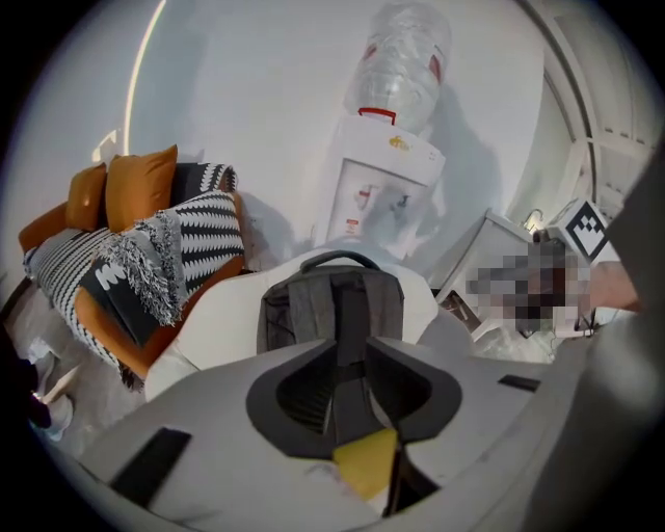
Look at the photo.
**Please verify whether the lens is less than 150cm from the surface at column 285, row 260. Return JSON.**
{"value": true}

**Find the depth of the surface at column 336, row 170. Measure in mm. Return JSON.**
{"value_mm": 324}

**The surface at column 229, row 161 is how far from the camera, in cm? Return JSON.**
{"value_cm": 49.1}

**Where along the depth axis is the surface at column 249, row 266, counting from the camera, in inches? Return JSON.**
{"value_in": 30.6}

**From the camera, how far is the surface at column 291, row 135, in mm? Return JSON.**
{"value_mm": 479}

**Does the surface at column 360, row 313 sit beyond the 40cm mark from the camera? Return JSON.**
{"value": false}

